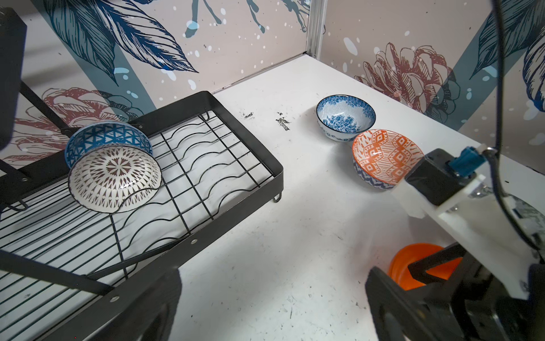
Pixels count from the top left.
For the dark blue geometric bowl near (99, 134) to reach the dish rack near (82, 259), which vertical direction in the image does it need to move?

down

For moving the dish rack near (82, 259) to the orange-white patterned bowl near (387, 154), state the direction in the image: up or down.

up

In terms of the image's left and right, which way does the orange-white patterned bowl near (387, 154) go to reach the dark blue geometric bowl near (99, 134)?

left

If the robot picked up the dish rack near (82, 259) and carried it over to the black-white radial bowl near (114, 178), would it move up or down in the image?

up

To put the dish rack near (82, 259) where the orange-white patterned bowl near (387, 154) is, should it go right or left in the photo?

right

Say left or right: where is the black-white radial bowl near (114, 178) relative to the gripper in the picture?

left

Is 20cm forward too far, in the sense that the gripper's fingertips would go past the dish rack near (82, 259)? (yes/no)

yes

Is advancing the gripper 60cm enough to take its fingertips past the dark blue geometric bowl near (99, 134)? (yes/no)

yes

